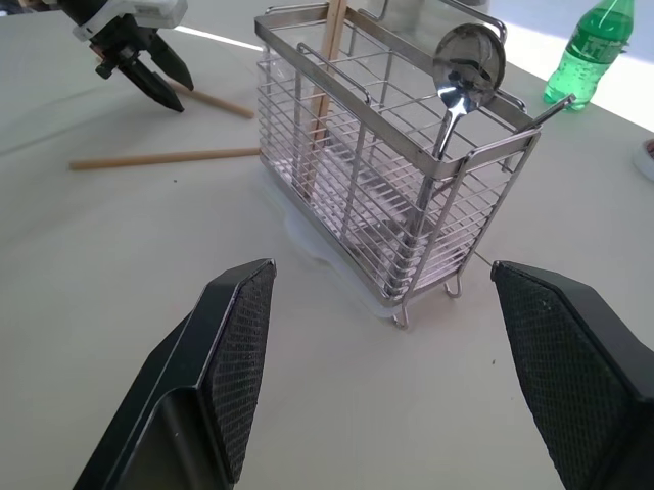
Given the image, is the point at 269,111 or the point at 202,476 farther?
the point at 269,111

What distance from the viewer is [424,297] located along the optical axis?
31.3 cm

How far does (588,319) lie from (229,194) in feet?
1.09

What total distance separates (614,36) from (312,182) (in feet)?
1.50

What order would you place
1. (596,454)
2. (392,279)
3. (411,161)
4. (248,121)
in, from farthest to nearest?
(248,121) > (392,279) > (411,161) > (596,454)

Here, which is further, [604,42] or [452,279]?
[604,42]

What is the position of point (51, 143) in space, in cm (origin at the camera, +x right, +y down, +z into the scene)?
(-26.3, -9.9, 38.8)

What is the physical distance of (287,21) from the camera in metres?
0.30

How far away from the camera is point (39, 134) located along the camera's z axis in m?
0.39

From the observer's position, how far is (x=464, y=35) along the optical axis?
8.22 inches

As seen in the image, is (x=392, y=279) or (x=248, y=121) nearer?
(x=392, y=279)

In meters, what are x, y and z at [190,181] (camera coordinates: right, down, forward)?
(-0.122, -0.059, 0.373)

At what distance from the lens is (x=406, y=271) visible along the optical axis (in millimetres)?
252

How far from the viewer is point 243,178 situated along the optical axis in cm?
38.4

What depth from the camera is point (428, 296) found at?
0.31m

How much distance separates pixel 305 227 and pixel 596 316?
286 millimetres

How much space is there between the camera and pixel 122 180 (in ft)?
1.19

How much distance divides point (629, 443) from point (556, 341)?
19mm

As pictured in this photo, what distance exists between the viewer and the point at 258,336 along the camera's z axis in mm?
85

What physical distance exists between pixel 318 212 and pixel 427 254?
11.9 centimetres

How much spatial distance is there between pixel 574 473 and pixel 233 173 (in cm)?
36.3

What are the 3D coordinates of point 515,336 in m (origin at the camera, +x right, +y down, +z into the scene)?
(0.043, 0.020, 0.089)

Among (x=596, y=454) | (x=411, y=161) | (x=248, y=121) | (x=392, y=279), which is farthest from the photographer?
(x=248, y=121)
